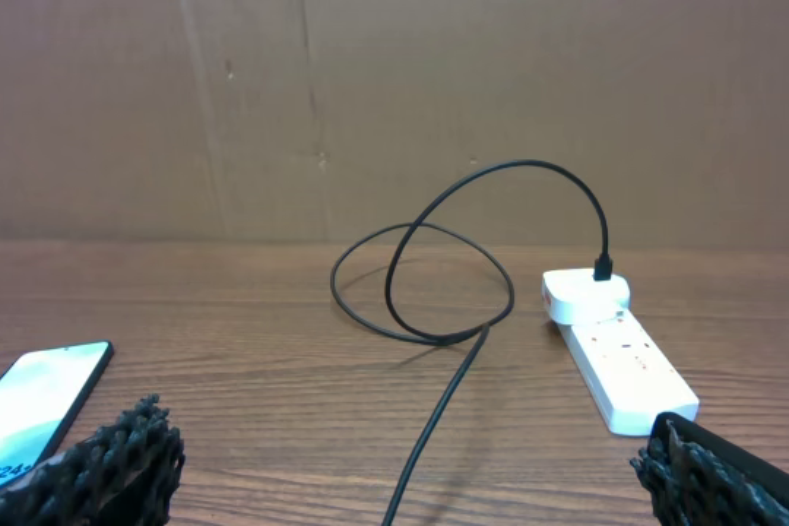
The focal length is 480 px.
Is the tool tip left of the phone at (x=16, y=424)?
nope
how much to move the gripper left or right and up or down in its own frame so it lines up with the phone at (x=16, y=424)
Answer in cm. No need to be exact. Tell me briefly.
Go 29 cm left and 18 cm down.
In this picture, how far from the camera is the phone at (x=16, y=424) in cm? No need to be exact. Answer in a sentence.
The photo places the phone at (x=16, y=424) at a depth of 34 cm.
